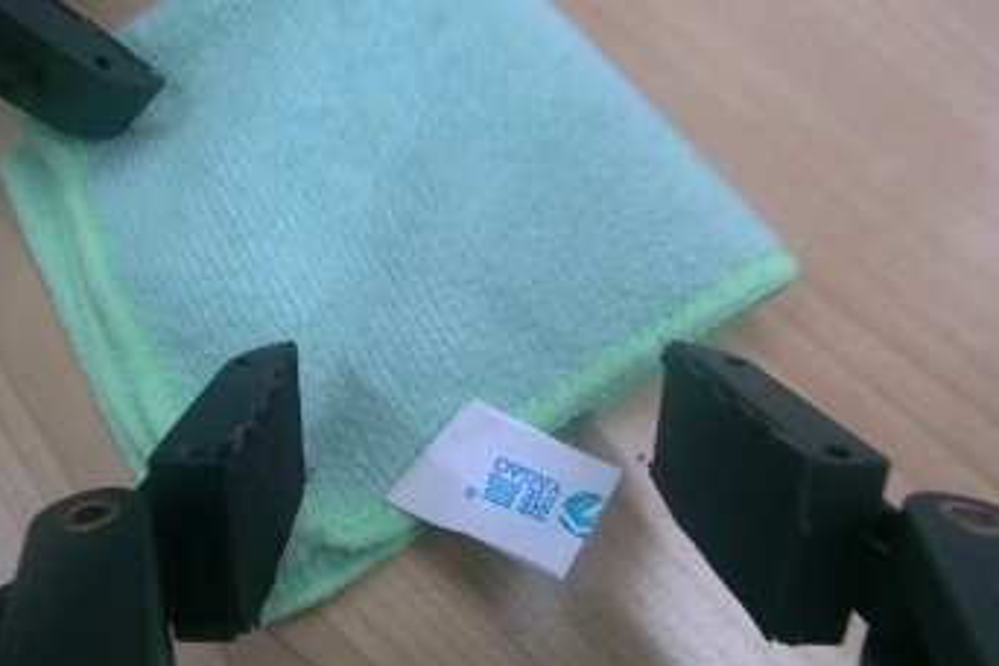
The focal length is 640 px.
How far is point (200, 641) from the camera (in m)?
0.069
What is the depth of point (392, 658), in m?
0.110
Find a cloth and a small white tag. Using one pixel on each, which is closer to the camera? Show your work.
Cloth: pixel (398, 191), depth ≈ 13.0 cm
Small white tag: pixel (500, 486), depth ≈ 9.7 cm
Depths: 9.7 < 13.0
Closer to the camera: small white tag
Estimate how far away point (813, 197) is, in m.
0.145
